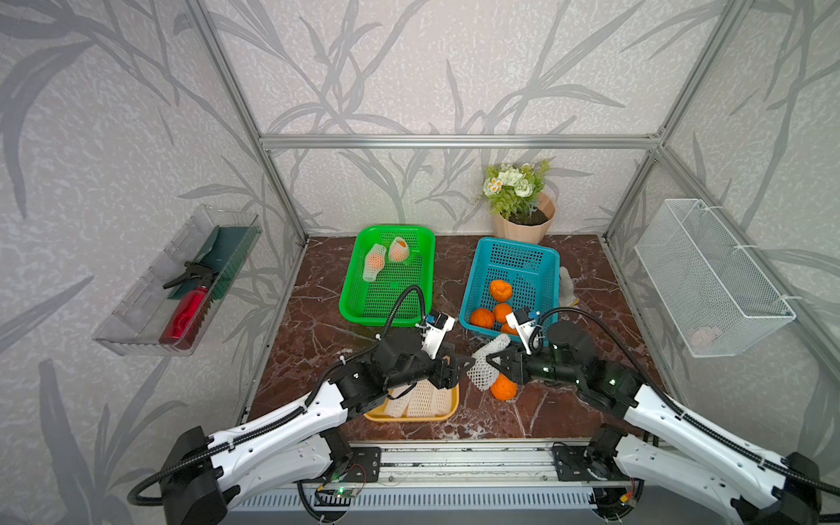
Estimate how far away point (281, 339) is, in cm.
96.4
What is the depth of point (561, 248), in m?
1.196
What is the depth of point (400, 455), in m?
0.779
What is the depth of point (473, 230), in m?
1.257
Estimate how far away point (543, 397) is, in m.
0.854
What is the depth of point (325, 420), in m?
0.499
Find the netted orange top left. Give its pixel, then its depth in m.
(375, 257), 1.069 m
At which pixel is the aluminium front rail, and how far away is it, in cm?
(400, 465), 76.1 cm
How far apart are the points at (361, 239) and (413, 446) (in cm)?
64.3
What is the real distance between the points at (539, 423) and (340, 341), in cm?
59.2
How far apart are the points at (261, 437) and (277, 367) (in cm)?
50.8
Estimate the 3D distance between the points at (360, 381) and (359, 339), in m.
0.428
